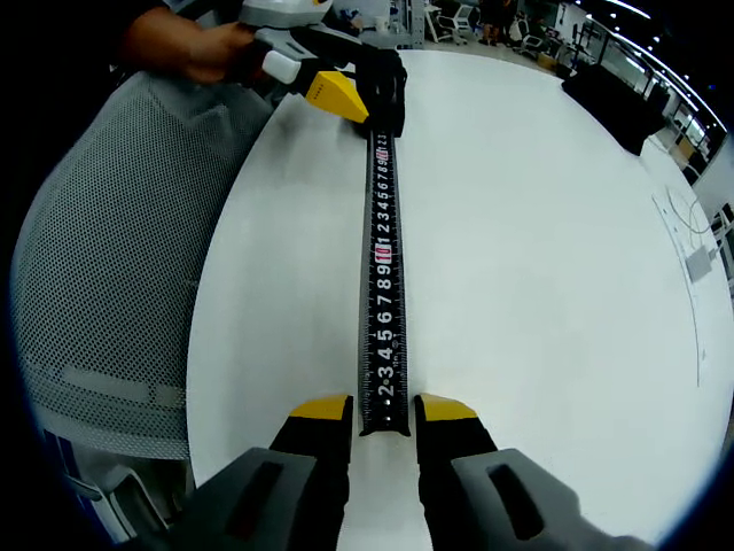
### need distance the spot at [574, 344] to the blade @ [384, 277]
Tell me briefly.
Straight line: 5.6 in.

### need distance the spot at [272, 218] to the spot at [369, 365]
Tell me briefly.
Straight line: 5.5 in.

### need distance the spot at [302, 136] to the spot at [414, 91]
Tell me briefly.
Straight line: 6.6 in.

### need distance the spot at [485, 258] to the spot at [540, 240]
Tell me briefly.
Straight line: 2.2 in.

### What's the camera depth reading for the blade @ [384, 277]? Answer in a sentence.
The blade @ [384, 277] sits about 5.6 in away.

